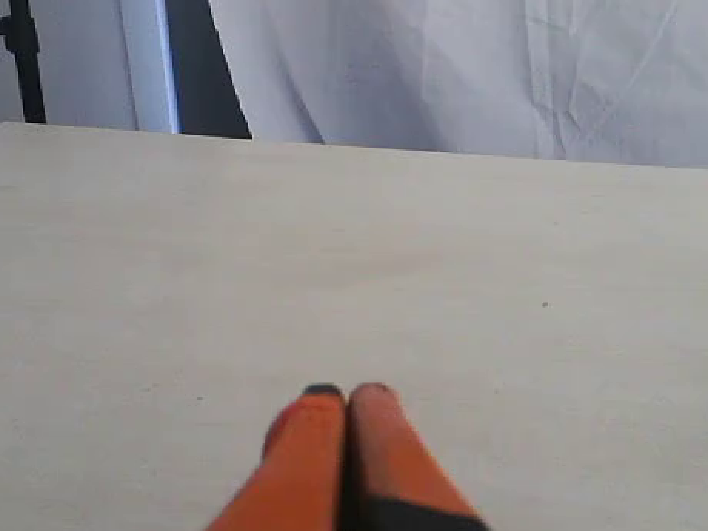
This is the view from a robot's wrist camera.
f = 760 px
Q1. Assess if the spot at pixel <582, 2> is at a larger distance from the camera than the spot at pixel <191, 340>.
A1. yes

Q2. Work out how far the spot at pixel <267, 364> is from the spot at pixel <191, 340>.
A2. around 4.9 cm

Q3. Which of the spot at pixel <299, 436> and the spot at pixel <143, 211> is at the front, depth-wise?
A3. the spot at pixel <299, 436>

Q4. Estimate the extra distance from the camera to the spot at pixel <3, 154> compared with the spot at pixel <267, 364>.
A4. around 21.7 cm

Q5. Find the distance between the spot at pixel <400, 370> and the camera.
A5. around 41.7 cm

